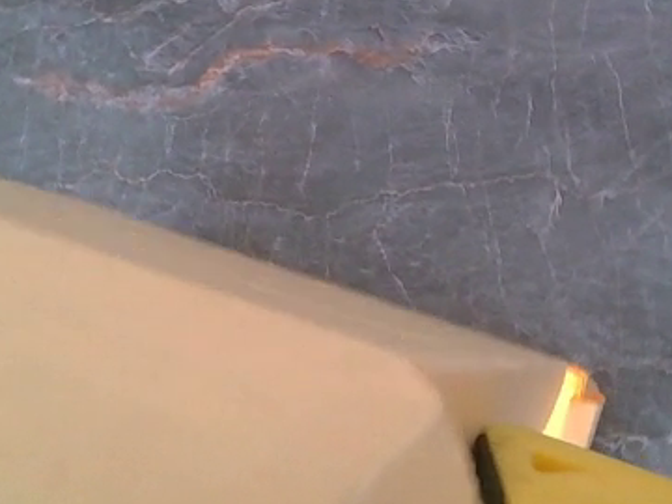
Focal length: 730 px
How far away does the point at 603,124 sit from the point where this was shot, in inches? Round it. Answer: 7 inches
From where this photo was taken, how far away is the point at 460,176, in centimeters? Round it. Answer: 21 centimeters
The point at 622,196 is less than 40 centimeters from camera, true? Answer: Yes
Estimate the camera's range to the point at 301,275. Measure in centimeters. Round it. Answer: 23 centimeters
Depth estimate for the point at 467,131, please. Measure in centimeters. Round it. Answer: 21 centimeters
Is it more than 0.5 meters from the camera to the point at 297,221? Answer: No
